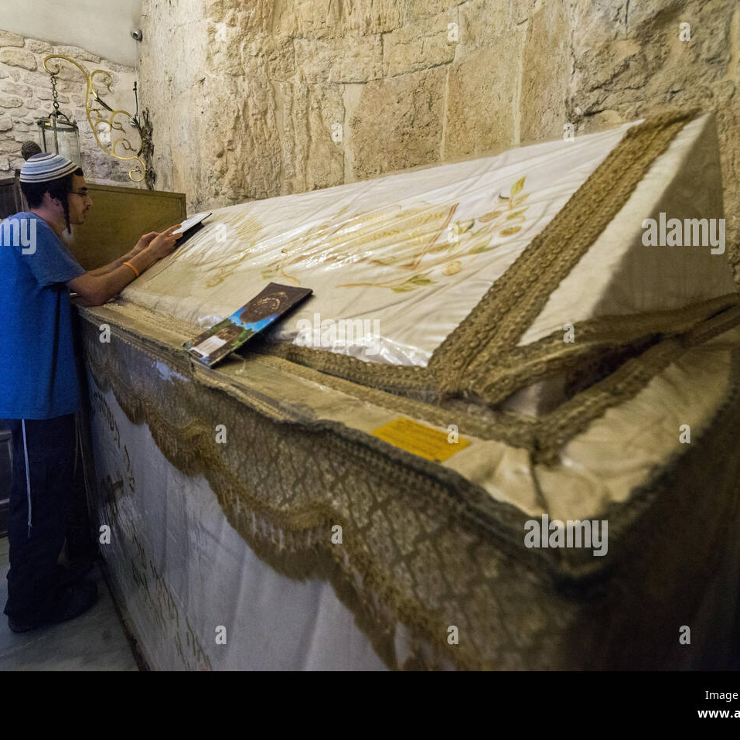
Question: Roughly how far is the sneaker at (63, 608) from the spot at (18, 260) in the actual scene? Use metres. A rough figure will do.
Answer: Around 1.1 m.

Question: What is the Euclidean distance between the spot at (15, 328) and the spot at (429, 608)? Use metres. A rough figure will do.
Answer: They're about 1.5 m apart.

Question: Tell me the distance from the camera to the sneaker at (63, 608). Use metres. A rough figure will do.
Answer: The depth is 1.8 m.

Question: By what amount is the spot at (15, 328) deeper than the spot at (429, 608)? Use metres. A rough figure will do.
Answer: 0.9 m farther.

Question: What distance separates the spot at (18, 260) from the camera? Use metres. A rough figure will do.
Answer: I'd say 1.5 m.

